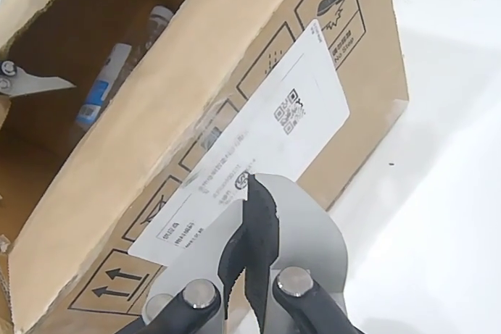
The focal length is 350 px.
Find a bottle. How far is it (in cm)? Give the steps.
Location: (124, 56)
Edges: (74, 124), (162, 6)
Apparent span = √((162 - 74)² + (124 - 6)²) = 147 px
Real span ≈ 15.7 cm
Depth = focal length × real span / apparent span = 350 × 15.7 / 147 = 37.4 cm
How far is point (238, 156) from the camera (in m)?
0.159
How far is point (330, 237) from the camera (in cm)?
9.6
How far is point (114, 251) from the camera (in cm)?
14.7
